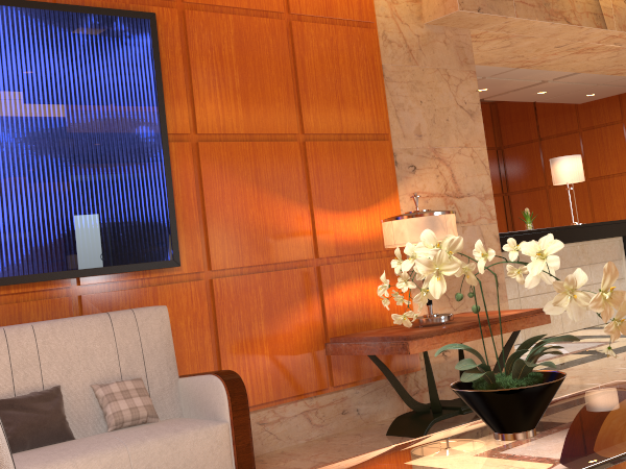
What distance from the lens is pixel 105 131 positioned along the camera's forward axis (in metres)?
4.98

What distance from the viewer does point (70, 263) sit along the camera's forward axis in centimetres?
480

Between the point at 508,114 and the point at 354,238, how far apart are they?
10.1 m

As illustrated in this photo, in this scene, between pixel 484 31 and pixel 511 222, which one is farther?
pixel 511 222

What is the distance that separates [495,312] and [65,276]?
2772 mm

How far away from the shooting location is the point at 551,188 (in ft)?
49.2

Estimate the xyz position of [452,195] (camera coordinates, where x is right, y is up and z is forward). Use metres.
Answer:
(1.03, 0.29, 6.78)

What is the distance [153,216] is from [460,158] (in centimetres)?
269

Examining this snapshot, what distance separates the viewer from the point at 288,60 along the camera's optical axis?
5885 mm

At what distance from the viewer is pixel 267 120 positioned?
5734 millimetres

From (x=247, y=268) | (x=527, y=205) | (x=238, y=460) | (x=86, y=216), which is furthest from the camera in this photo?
(x=527, y=205)

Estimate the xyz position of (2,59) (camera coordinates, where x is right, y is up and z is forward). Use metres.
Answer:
(-1.56, 0.88, 4.67)

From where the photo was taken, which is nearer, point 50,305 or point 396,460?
point 396,460

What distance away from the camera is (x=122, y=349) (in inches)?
184

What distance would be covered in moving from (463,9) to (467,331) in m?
2.48

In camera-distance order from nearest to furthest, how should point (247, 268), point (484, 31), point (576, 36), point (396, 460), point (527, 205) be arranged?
point (396, 460) → point (247, 268) → point (484, 31) → point (576, 36) → point (527, 205)

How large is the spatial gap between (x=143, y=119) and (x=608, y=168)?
10.5 metres

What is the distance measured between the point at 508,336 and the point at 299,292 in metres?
2.03

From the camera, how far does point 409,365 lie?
6.27m

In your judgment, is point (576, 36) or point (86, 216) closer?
point (86, 216)

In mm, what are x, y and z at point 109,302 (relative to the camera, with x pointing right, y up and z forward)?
(-1071, -354, 4967)

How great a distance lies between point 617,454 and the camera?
2.30m

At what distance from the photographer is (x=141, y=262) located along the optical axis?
5.05 m
